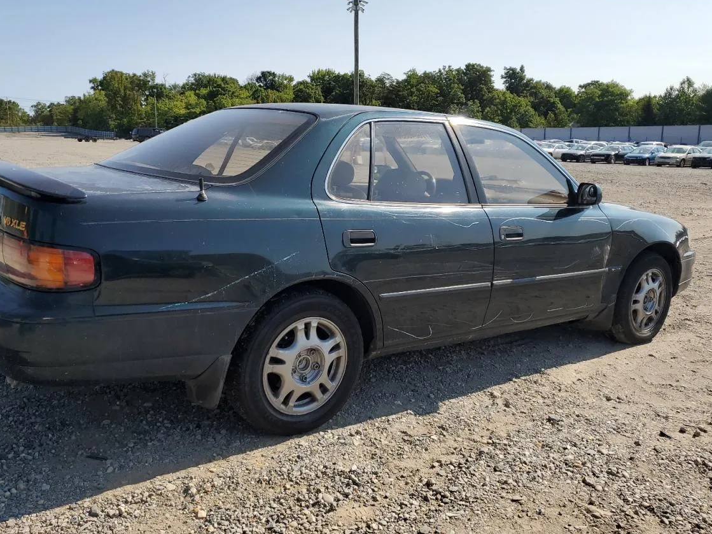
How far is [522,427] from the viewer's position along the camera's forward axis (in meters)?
3.56

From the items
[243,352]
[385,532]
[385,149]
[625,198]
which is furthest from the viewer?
[625,198]

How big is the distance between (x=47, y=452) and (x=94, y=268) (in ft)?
3.24

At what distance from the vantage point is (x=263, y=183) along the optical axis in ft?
10.2

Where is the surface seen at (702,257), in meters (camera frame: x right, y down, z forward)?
(4.43, -0.12, 8.51)

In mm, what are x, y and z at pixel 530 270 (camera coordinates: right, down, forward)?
(1087, 24, 4104)

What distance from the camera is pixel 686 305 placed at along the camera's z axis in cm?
621

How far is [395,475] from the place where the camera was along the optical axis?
3.00 metres

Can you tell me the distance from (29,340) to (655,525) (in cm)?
263

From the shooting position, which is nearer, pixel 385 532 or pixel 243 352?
pixel 385 532

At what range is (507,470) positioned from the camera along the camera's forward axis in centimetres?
310

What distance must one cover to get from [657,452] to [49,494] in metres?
2.87

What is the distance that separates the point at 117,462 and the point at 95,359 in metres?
0.58

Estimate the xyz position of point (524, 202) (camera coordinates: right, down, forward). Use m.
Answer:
(1.07, -0.41, 4.21)

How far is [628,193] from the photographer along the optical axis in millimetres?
18293

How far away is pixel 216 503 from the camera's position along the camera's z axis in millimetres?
2693

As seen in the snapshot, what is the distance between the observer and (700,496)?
117 inches

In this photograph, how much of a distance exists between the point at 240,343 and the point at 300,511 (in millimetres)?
812

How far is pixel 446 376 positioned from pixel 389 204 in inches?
51.1

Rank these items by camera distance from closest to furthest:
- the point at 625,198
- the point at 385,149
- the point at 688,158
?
the point at 385,149 < the point at 625,198 < the point at 688,158

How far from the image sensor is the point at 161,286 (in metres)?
2.73

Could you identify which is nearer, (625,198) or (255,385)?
(255,385)

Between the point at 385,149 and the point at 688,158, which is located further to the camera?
the point at 688,158
